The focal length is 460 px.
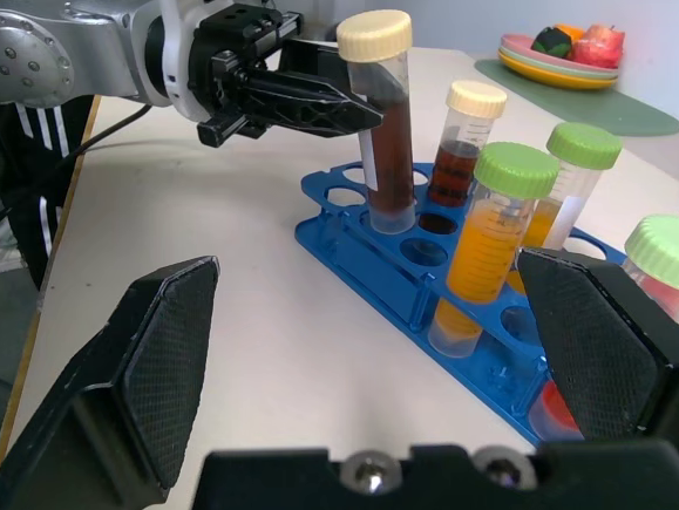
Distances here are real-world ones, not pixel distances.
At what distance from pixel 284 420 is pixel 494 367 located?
11.4 cm

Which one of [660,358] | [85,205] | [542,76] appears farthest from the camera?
[542,76]

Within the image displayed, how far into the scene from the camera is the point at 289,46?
272 millimetres

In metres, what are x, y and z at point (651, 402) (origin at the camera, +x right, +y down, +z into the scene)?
(0.043, 0.020, 0.064)

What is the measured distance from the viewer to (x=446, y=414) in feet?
0.776

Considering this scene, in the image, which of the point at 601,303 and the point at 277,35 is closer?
the point at 601,303

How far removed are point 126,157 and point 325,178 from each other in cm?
19.2

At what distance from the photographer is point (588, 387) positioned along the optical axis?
0.254 ft

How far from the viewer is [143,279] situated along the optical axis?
0.078 m

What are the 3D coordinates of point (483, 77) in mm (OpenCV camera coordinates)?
(241, -297, 780)

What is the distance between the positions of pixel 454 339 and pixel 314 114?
0.139 meters

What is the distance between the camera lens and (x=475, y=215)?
8.64 inches

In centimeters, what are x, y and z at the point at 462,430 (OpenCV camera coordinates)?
(6.1, 8.8, 23.0)

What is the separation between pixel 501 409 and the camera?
0.770 ft

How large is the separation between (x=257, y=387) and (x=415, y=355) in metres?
0.092

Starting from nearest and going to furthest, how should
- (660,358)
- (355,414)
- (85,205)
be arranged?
(660,358) < (355,414) < (85,205)

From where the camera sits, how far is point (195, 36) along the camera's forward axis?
24.0 centimetres

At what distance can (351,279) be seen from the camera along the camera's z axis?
0.302 m

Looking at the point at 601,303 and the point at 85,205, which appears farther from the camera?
the point at 85,205

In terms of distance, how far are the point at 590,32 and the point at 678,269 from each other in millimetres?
802

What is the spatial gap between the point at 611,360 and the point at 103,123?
48.3 centimetres

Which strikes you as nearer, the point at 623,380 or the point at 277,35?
the point at 623,380

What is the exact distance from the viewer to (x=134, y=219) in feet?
1.074
